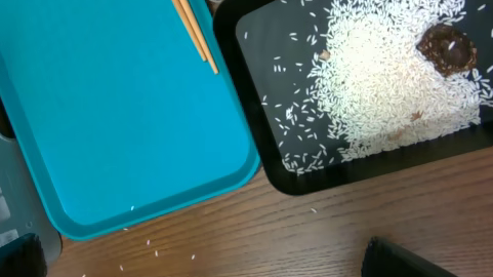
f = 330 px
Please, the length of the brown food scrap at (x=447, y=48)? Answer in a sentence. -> The longest side of the brown food scrap at (x=447, y=48) is approximately 4.3 cm.
